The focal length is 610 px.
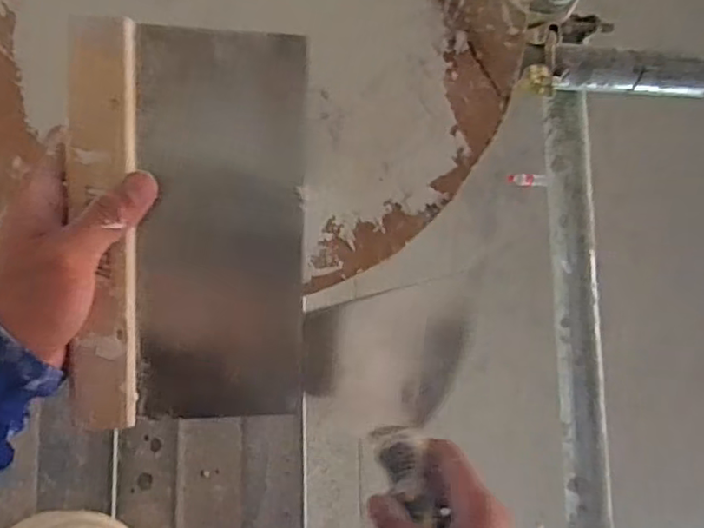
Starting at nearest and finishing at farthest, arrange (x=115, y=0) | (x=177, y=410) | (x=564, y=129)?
(x=177, y=410) < (x=115, y=0) < (x=564, y=129)

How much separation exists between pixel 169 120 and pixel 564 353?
54.5 cm

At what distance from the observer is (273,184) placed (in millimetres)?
313

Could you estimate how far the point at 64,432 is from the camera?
466mm

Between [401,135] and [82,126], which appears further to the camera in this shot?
[401,135]

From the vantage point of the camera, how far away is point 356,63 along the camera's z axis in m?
0.540

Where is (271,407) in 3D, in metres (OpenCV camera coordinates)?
(-0.043, 0.077, 0.321)

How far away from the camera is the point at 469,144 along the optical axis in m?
0.549

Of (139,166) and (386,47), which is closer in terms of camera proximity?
(139,166)

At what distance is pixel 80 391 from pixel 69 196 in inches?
3.79

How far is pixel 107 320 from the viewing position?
0.292m

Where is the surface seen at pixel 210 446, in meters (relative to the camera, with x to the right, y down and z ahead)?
(-0.116, 0.150, 0.488)

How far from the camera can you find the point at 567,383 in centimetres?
69.1

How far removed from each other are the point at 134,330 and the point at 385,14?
0.388 meters

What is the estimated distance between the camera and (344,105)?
53.0cm

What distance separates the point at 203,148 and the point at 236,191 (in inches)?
1.07

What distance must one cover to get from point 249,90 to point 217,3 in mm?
251

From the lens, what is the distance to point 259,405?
32.0 centimetres

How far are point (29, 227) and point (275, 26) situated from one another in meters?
0.327

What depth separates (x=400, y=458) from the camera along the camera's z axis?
0.376 meters

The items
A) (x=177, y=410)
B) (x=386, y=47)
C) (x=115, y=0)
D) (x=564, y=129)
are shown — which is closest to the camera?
(x=177, y=410)

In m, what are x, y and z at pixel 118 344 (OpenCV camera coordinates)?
(-0.117, 0.040, 0.295)

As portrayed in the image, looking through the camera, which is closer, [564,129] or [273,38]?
[273,38]
